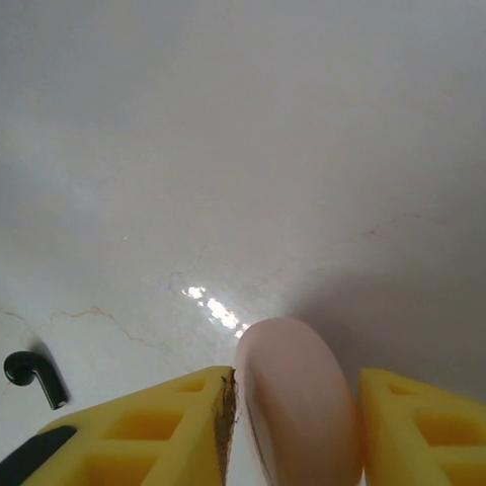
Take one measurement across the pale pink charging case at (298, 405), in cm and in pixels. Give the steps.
Physical span ~ 2.5 cm
Opposite edges: (250, 420), (349, 391)
Apparent span = sqrt((349 - 250)**2 + (420 - 391)**2) = 103 px
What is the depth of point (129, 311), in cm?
15.3
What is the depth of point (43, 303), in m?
0.176
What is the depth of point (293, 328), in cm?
9.8
